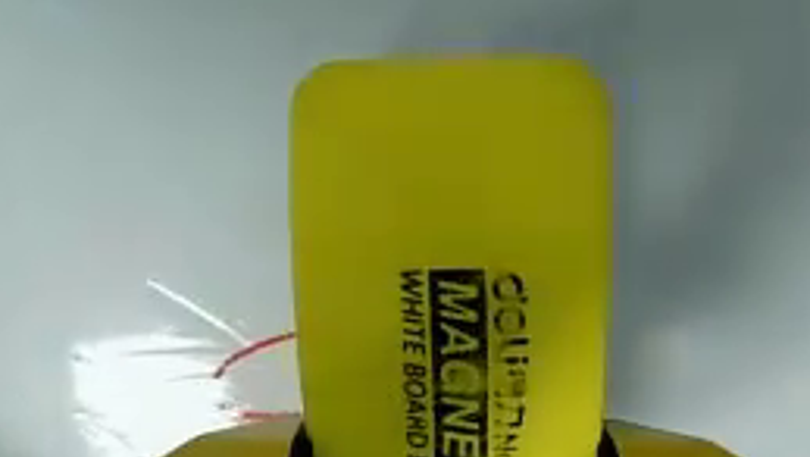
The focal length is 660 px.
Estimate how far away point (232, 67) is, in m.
0.146
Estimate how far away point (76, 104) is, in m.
0.144
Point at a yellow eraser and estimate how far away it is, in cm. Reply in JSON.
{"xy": [448, 176], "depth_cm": 9.0}
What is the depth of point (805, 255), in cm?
15.4
